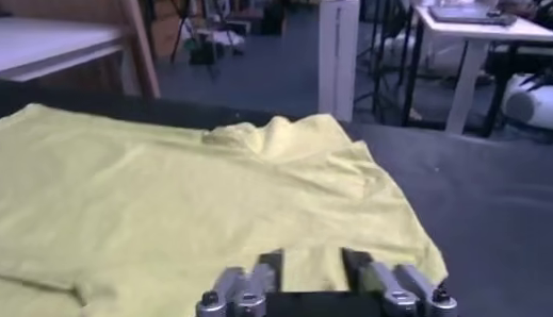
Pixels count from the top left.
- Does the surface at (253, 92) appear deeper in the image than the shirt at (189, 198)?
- Yes.
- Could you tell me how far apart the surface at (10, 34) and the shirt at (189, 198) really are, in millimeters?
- ~1137 mm
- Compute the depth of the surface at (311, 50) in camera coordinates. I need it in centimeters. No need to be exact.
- That's 415 cm.
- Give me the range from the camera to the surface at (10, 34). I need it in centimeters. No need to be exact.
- I'd say 114 cm.
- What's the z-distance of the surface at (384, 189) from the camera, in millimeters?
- The surface at (384, 189) sits about 369 mm away.
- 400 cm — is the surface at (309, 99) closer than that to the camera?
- Yes.
